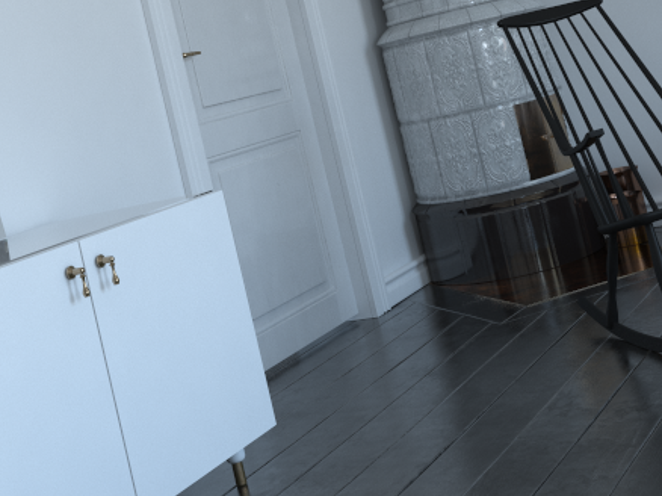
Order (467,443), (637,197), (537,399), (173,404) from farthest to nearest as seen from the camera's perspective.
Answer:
1. (637,197)
2. (537,399)
3. (467,443)
4. (173,404)

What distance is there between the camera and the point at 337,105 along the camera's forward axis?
5.20m

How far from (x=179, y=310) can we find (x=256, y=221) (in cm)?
154

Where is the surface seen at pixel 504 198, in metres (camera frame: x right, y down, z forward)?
(0.69, -0.20, 5.32)

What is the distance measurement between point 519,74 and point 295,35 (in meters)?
0.92

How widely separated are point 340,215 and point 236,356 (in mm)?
1902

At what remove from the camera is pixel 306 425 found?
391cm

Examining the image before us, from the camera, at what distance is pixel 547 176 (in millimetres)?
5387

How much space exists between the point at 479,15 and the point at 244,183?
1.27 metres

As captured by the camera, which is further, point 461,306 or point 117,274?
point 461,306

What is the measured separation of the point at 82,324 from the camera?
2.88m

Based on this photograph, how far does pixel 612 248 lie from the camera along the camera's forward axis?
3970mm

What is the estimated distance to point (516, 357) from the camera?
4.11 metres

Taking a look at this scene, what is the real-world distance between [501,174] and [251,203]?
1156 millimetres

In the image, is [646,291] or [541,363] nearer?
[541,363]

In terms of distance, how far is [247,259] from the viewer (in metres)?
4.63

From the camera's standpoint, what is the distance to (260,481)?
137 inches

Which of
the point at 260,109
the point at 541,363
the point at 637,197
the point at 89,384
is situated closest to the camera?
the point at 89,384

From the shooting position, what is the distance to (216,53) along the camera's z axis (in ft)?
15.2

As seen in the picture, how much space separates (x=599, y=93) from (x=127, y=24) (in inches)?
95.9

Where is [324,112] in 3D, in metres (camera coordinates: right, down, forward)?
(-0.03, -0.52, 5.15)

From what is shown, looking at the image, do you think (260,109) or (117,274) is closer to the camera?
(117,274)

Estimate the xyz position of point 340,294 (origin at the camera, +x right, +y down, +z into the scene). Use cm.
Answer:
(4, 17, 517)
